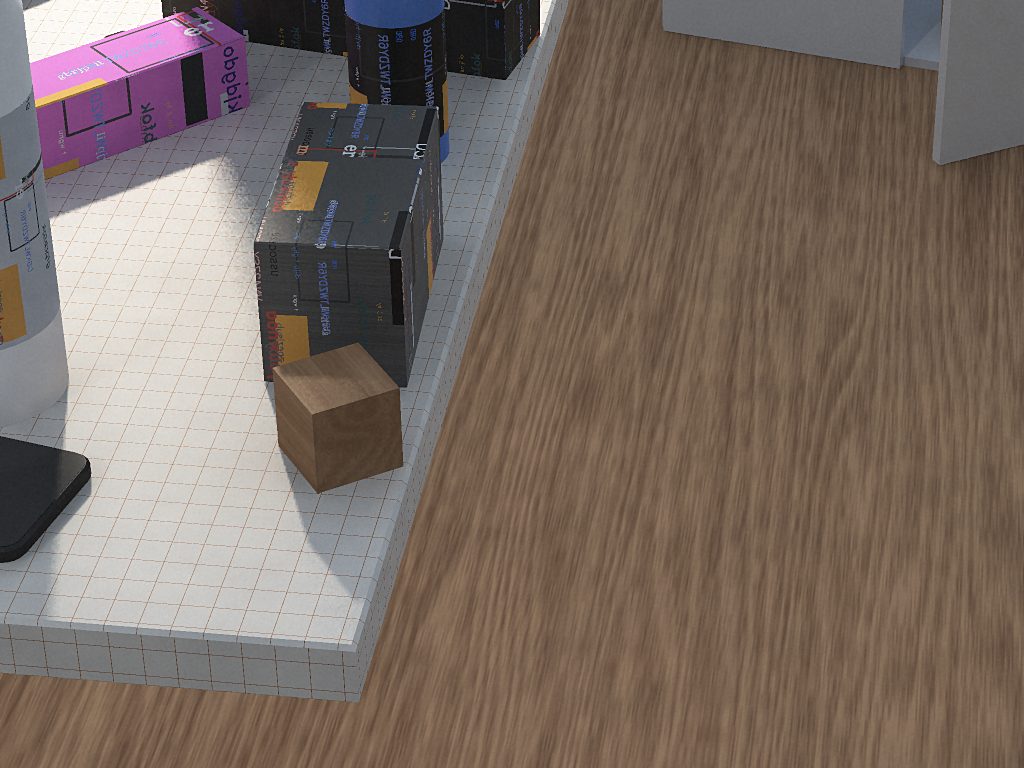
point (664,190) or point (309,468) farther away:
point (664,190)
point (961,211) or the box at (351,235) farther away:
point (961,211)
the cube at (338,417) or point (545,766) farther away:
point (545,766)
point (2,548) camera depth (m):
1.19
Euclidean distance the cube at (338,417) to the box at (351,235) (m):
0.09
